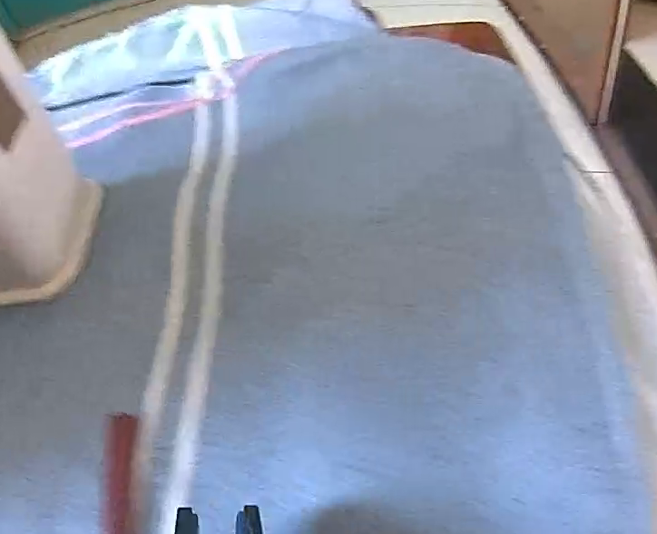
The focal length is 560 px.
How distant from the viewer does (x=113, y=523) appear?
5.11 inches

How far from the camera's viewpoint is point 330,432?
14.0 centimetres

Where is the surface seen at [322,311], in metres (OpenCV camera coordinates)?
(-0.002, 0.013, 0.161)

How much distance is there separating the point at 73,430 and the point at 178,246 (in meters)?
0.072

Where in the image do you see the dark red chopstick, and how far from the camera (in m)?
[120, 495], 0.135 m

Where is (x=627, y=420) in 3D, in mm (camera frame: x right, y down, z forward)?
(81, 35, 129)

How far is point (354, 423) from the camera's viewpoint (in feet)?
0.460

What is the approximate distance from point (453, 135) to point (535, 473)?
0.111 metres

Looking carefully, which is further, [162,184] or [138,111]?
[138,111]

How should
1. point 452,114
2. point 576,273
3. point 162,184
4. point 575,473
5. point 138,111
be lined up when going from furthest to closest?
point 138,111, point 162,184, point 452,114, point 576,273, point 575,473

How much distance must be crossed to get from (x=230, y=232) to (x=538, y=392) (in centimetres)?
10.9

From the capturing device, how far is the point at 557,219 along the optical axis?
166mm

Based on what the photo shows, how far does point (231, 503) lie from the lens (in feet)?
0.432

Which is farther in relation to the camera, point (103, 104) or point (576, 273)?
point (103, 104)

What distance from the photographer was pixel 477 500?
4.86 inches

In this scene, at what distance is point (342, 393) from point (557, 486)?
0.062m

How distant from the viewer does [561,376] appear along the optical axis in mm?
139

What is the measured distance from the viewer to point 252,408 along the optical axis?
14.8 centimetres
